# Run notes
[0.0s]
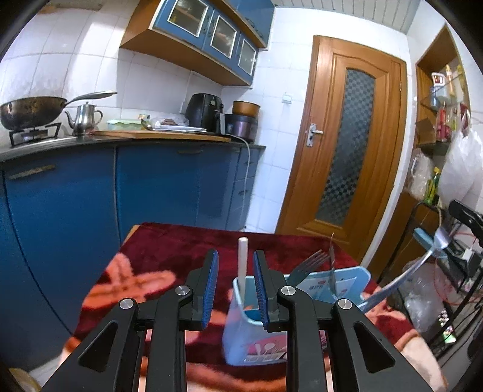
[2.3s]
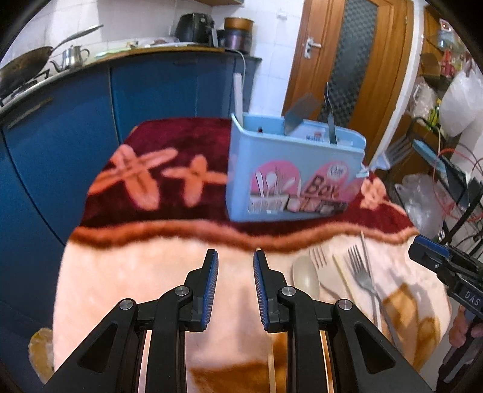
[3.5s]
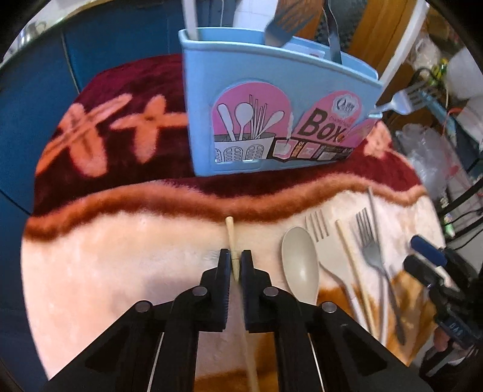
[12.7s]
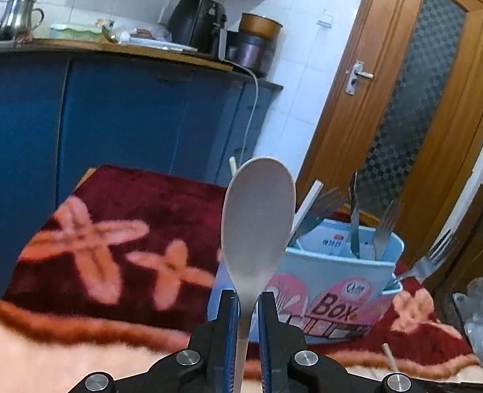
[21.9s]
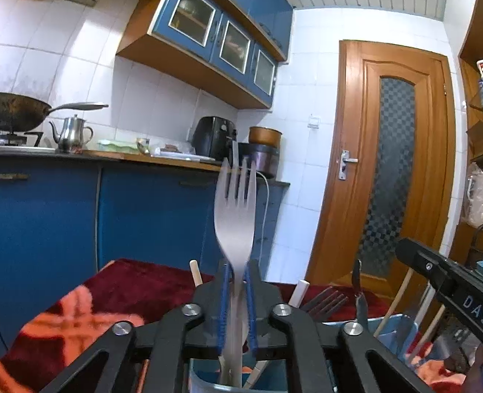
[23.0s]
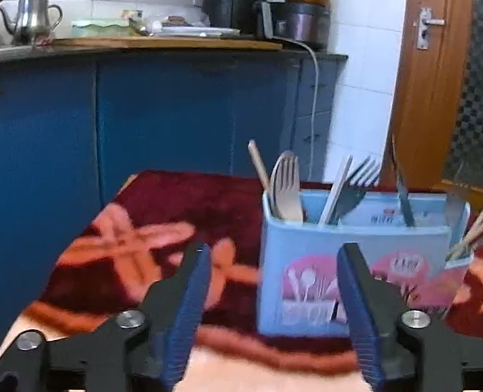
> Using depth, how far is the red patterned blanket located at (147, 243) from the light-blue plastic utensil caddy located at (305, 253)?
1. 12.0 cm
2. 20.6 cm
2
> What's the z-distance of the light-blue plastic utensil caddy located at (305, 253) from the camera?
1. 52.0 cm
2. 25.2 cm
2
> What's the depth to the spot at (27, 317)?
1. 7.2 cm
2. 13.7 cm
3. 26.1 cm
3
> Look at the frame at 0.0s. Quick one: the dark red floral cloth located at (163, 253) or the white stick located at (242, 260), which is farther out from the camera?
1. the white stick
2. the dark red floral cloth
2
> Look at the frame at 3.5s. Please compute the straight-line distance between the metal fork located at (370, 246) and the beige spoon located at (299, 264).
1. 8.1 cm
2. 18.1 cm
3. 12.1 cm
1
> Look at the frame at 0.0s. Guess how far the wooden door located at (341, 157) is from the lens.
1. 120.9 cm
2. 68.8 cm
1
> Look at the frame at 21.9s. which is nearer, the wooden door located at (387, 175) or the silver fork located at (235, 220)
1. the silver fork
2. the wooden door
1
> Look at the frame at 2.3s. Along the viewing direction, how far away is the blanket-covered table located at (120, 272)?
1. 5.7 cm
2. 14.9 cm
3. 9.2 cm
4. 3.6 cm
2
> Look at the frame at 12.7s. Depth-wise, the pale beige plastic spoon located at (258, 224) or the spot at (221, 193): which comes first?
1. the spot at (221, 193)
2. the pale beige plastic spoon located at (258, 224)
2
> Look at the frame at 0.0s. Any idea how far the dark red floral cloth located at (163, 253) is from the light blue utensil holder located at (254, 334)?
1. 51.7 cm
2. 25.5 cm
2
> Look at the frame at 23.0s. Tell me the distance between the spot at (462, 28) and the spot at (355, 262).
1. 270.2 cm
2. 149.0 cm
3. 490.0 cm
2
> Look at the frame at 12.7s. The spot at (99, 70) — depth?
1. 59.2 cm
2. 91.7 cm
1
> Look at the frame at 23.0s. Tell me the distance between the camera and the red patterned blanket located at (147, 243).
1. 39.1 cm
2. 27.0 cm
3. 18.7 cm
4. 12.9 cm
1
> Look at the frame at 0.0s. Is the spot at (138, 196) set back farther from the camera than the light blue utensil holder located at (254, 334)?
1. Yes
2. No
1
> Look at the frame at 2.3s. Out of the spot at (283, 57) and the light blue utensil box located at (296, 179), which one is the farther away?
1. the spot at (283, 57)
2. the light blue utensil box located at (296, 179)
1
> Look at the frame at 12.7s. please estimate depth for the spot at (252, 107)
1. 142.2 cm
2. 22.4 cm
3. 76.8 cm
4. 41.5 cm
1
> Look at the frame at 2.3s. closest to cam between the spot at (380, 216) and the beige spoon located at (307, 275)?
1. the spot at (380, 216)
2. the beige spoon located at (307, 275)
2
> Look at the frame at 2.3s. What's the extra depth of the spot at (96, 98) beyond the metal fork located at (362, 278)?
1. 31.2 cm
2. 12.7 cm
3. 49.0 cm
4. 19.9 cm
4
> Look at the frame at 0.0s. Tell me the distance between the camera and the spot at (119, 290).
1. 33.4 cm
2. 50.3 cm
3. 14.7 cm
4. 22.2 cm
4
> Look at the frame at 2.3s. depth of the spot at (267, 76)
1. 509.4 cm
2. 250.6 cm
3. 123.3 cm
3
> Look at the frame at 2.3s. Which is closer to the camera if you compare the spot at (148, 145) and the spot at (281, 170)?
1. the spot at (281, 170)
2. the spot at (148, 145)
1
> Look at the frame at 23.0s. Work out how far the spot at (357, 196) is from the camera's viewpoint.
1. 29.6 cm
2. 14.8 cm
1
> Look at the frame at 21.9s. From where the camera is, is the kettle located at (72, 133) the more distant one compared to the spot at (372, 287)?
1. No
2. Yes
1
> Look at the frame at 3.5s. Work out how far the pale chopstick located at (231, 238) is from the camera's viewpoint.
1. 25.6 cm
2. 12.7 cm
2
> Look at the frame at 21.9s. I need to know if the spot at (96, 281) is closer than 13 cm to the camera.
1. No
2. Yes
1
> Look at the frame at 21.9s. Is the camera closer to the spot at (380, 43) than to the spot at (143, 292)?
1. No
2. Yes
1
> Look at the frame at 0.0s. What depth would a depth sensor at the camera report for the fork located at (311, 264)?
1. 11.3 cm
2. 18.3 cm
2
